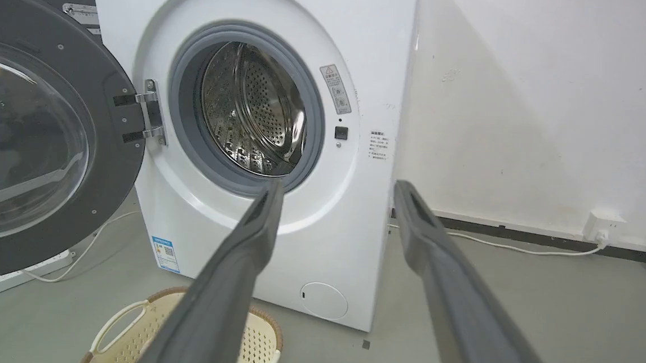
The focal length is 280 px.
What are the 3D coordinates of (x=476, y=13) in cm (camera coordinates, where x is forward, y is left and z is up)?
(74.2, -43.6, 47.9)

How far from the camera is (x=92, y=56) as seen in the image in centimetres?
46.9

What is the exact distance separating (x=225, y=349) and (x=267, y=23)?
0.49m

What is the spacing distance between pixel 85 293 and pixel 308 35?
0.88 meters

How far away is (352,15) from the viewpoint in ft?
1.25

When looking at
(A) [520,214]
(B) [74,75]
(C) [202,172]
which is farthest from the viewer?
(A) [520,214]

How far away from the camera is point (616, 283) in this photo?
0.79 m

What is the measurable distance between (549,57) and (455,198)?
512 mm

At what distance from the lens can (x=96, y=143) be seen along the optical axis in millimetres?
510

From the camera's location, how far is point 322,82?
0.45 meters

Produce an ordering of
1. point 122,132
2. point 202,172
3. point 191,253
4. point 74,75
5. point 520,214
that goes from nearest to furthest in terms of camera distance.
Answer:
point 74,75
point 122,132
point 202,172
point 191,253
point 520,214

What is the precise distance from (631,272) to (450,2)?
1.03 metres

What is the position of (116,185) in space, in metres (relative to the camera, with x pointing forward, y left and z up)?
(0.568, 0.422, -0.008)

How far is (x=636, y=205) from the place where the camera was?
80.7cm

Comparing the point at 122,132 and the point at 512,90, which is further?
the point at 512,90

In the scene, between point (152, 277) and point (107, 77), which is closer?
point (107, 77)

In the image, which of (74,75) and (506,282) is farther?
(506,282)

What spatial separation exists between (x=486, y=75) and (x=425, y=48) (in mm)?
200

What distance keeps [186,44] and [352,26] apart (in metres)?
0.32

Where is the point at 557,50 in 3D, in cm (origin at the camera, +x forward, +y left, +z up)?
(71.6, -65.2, 36.6)

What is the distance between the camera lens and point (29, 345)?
612mm

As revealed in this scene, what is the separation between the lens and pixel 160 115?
1.941 ft

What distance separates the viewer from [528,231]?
0.94 meters
